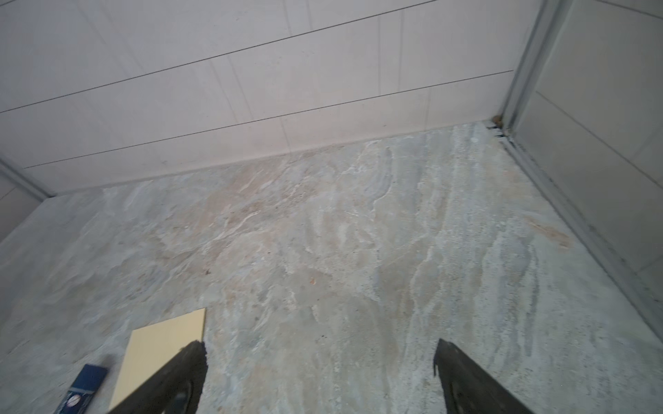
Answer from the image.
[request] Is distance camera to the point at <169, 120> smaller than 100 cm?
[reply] yes
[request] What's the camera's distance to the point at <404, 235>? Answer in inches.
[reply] It's 13.5 in away.
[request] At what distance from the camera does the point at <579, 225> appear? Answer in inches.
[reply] Close to 12.8 in.
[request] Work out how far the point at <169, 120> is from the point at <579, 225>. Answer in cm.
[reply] I get 76.2 cm.
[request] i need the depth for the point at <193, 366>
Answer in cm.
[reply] 8.4 cm from the camera.
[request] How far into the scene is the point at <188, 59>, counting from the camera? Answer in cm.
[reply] That's 43.9 cm.
